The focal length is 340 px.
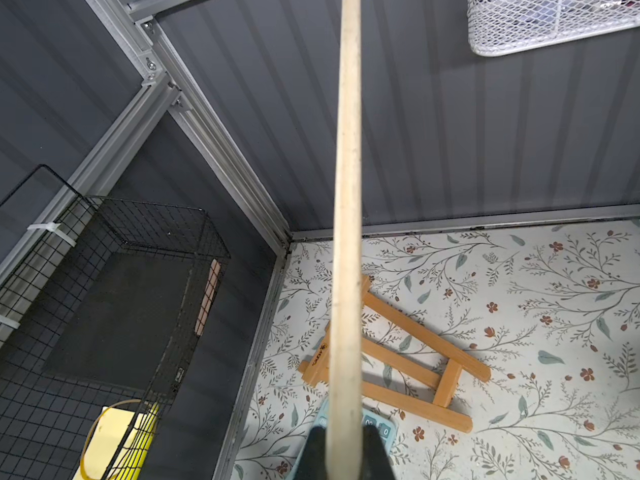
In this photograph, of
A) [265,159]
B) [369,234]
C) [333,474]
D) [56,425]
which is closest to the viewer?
[333,474]

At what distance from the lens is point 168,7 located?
45.6 centimetres

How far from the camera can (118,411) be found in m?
0.34

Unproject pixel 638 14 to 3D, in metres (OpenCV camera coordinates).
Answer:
(0.261, -0.173, 0.268)

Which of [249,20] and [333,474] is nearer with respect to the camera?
[333,474]

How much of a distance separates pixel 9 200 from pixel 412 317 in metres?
0.53

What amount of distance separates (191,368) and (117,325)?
22.1 cm

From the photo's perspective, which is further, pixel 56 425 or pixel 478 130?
pixel 478 130

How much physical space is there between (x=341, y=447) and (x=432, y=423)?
462 mm

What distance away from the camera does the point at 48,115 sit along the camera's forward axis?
39.9 cm

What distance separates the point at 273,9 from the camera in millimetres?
446

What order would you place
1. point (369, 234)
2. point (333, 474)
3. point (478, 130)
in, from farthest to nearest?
point (369, 234), point (478, 130), point (333, 474)

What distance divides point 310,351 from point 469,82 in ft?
1.52

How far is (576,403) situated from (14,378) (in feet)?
2.05

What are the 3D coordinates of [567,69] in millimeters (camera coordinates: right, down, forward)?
(310, -199, 414)

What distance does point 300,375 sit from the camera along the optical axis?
580 millimetres

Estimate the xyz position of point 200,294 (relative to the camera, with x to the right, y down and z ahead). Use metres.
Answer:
(-0.123, 0.053, 0.362)

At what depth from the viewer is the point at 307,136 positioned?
1.919 ft

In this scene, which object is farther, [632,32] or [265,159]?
[265,159]

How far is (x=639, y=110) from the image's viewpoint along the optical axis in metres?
0.43

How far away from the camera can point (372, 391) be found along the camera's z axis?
1.635 ft

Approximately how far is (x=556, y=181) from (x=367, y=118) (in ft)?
1.06

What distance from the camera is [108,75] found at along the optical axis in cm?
46.7
